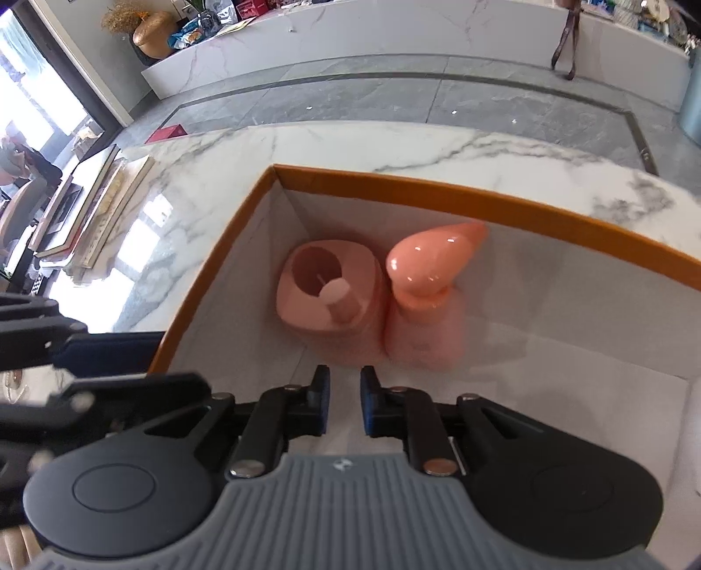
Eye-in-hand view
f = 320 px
I'd like the distance from the camera to the surface at (350, 128). Answer in a sentence.
The surface at (350, 128) sits 0.326 m from the camera.
I'd like the distance from the camera to the cup located at (333, 290). Answer in a sentence.
The cup located at (333, 290) sits 0.132 m from the camera.
I'd like the distance from the camera to the bottle located at (427, 281). Answer in a sentence.
The bottle located at (427, 281) sits 0.117 m from the camera.
I'd like the distance from the camera to the surface at (188, 354). Answer in a sentence.
The surface at (188, 354) sits 0.126 m from the camera.
I'd like the distance from the camera to the surface at (221, 315). Answer in a sentence.
The surface at (221, 315) sits 0.140 m from the camera.
I'd like the distance from the camera to the surface at (343, 219). Answer in a sentence.
The surface at (343, 219) sits 0.155 m from the camera.
How far into the scene is the surface at (470, 523), counting from the camera? Answer in a sentence.
Measured from the camera, the surface at (470, 523) is 0.041 m away.
